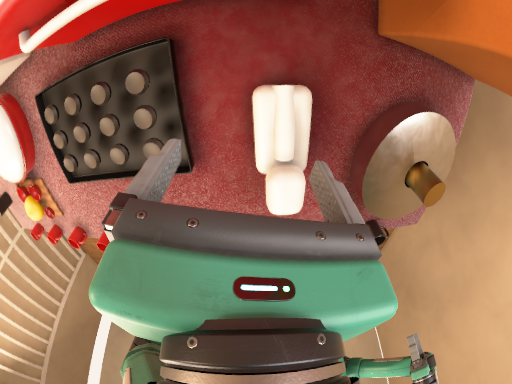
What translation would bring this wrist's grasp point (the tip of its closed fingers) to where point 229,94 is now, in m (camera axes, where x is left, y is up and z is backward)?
(0.054, 0.195, -0.261)

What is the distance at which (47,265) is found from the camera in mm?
1403

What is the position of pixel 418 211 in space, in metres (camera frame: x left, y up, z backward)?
(-0.732, -0.088, -0.707)

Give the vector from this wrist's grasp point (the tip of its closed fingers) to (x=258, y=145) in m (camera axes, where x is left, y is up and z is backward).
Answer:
(-0.012, 0.079, -0.291)

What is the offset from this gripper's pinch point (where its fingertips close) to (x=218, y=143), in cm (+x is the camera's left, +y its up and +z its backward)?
(9.0, 9.7, -33.9)

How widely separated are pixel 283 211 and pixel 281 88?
26.9cm

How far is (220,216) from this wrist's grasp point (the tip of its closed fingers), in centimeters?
9.4

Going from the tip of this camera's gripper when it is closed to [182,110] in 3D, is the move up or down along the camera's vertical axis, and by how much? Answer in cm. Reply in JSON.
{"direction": "up", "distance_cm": 16.1}

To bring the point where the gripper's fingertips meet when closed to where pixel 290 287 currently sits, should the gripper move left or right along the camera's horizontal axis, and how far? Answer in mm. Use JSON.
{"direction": "right", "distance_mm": 17}

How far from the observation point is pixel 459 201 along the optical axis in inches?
41.10

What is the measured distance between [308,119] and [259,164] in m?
0.16

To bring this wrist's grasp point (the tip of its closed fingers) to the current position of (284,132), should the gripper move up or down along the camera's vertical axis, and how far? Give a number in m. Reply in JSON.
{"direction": "up", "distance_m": 0.096}

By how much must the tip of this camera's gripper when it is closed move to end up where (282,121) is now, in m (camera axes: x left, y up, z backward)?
(-0.060, 0.117, -0.231)

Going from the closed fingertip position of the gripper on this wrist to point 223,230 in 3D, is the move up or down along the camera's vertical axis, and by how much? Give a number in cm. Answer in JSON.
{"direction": "down", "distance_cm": 4.1}

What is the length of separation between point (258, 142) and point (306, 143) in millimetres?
111

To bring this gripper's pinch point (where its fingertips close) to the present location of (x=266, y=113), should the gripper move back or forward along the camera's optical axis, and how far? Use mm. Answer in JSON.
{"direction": "forward", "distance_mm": 236}

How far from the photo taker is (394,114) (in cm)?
40.7

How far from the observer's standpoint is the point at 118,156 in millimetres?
441

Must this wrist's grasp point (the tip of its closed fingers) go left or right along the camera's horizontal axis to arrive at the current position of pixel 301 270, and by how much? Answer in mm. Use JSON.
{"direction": "right", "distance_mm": 21}

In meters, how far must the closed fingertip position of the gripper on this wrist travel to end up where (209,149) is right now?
0.38
